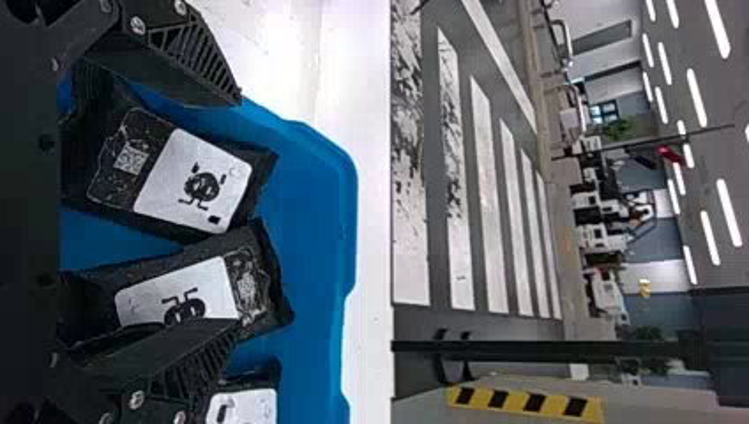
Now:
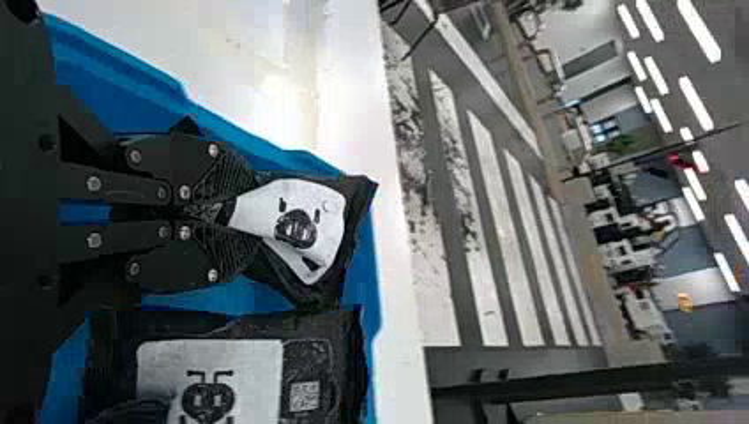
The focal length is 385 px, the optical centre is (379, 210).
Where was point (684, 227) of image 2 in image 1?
[660, 218]
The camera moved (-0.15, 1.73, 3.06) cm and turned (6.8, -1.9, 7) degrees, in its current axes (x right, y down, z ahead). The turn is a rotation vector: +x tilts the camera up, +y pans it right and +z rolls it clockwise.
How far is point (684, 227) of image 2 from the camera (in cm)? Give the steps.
Same point in image 1: (660, 218)
Lens distortion: small
Corrected for the turn = (660, 218) rotated by (-6.8, 1.9, -7) degrees = (683, 228)
Shift in x = 683 - 684 = -1 px, too small to triangulate
Depth by eye ≈ 617.9 cm
